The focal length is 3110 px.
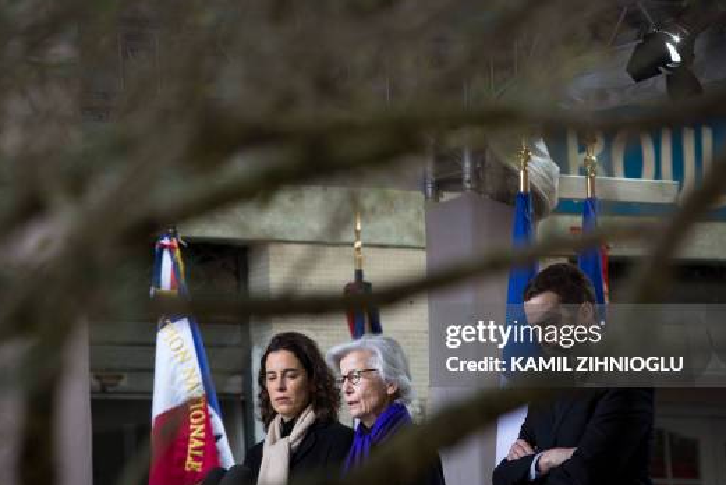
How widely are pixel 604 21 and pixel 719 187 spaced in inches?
395

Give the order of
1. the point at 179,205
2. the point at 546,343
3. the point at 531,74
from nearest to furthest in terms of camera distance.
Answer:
the point at 179,205 → the point at 531,74 → the point at 546,343

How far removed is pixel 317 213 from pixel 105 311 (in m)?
16.6

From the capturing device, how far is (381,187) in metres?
5.54

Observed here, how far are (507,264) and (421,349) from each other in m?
18.5

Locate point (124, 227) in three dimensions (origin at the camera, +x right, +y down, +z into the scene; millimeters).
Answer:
(-311, -19, 4054)

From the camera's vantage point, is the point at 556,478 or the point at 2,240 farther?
the point at 556,478

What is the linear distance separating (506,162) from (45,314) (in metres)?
11.1

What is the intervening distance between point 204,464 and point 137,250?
11.1 meters

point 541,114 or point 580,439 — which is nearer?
point 541,114

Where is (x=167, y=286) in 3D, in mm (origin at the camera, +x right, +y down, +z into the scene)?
(-994, 224, 15848)

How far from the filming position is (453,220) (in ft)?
48.7

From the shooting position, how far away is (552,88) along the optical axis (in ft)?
15.7

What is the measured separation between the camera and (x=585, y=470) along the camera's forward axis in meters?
9.35

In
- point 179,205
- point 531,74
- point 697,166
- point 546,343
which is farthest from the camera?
point 697,166

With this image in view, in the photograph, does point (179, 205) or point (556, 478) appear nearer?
point (179, 205)

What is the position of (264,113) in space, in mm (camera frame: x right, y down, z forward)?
(-129, -168, 4059)

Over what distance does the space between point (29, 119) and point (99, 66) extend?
0.77 meters

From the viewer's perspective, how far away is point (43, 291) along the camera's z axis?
3922mm

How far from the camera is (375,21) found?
461 cm

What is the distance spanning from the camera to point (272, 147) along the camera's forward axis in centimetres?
416

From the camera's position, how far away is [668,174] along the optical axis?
835 inches

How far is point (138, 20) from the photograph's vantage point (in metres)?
7.80
